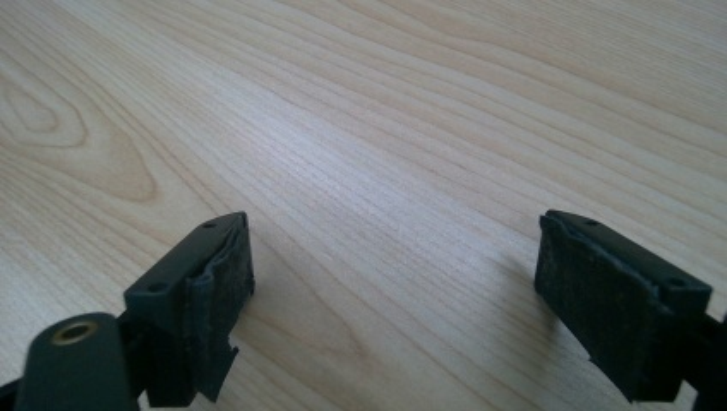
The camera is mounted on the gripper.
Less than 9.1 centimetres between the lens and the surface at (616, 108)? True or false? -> False.
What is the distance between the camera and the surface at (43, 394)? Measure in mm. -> Around 45 millimetres.
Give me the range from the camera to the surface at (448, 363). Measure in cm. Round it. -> Around 9 centimetres.
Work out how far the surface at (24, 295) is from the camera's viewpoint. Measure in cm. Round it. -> Around 10 centimetres.
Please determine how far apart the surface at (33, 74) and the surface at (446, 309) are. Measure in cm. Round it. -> Around 17 centimetres.
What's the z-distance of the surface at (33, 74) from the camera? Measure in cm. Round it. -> Around 14 centimetres.
